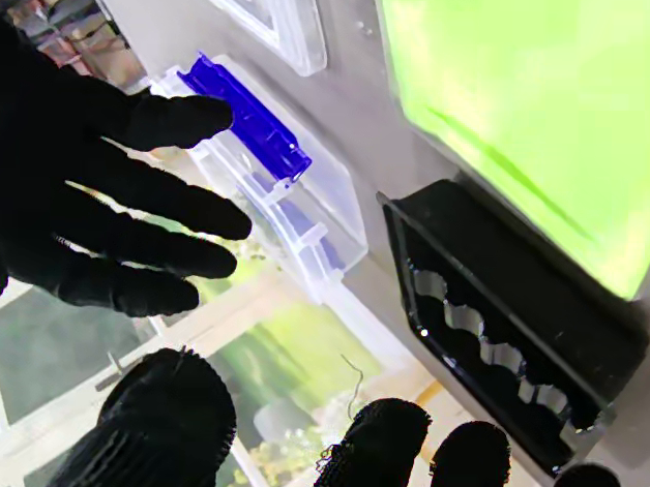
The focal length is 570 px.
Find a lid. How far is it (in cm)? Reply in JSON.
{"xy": [268, 163], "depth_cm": 38.3}
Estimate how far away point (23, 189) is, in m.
0.236
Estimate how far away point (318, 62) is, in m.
0.312
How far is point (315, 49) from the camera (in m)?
0.302
